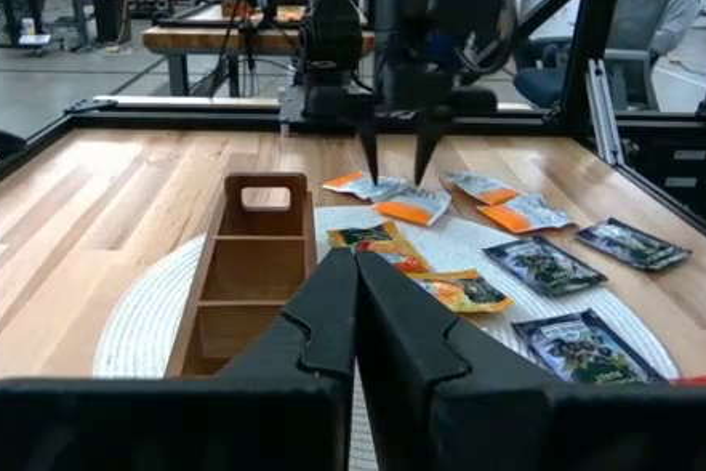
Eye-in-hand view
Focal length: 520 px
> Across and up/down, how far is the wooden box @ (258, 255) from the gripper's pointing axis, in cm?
left 5.2, down 12.1
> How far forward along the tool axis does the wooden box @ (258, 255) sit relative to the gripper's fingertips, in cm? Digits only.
24.4
